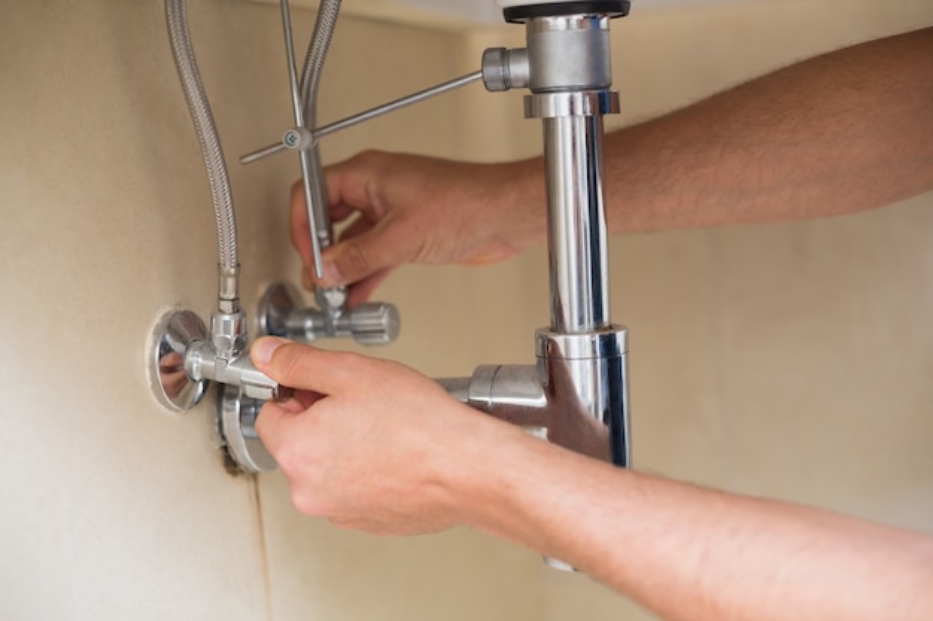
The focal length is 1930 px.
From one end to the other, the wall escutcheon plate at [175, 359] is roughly 5.1 centimetres.
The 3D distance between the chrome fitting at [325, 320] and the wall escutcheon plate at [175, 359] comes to 13.4 centimetres.
